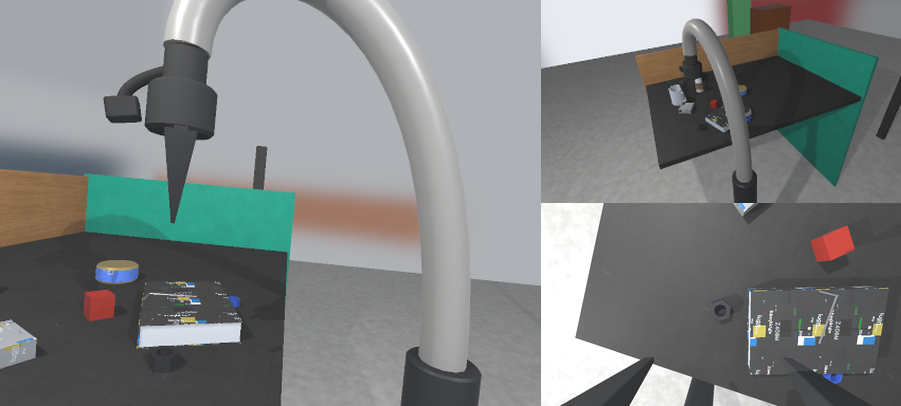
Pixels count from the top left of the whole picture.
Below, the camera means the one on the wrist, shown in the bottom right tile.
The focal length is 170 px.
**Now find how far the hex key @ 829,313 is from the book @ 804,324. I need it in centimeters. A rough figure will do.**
4

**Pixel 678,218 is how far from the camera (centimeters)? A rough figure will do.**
27

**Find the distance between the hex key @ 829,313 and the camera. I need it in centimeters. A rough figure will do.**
26

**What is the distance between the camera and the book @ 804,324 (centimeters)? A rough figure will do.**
27

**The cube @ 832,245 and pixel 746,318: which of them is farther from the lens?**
pixel 746,318

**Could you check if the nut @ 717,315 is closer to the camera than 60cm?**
Yes.

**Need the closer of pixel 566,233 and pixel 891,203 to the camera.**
pixel 891,203

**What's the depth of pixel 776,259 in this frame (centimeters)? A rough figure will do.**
28

